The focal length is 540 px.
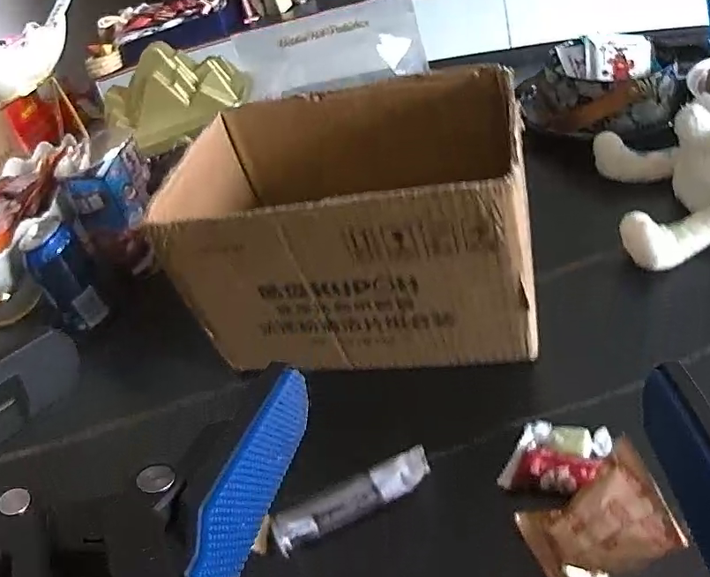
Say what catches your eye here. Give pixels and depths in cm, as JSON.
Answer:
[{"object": "copper foil pouch", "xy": [600, 529], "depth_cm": 21.8}, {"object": "red-and-white candy wrapper", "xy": [551, 460], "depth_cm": 27.6}]

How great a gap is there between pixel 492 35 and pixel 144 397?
129.0cm

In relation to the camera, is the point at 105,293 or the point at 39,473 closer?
the point at 39,473

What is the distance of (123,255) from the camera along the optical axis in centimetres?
53.2

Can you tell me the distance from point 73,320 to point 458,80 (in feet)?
1.390

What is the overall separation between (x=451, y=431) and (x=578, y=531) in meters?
0.118

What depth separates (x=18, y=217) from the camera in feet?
1.661

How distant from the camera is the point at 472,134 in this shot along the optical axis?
0.385 meters

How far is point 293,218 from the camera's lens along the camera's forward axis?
28.9cm

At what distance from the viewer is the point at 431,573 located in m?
0.270

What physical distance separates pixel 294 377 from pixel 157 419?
1.103ft

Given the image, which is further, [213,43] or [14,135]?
[14,135]

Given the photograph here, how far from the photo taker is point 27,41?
49.1 centimetres

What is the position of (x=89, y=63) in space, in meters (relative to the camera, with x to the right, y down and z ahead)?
(-0.881, -0.661, 1.477)

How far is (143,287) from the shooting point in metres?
0.547

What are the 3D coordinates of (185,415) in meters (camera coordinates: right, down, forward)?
(-0.135, 0.100, 0.407)

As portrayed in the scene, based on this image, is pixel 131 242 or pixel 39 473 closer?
pixel 39 473

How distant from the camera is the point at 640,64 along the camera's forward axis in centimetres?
46.1
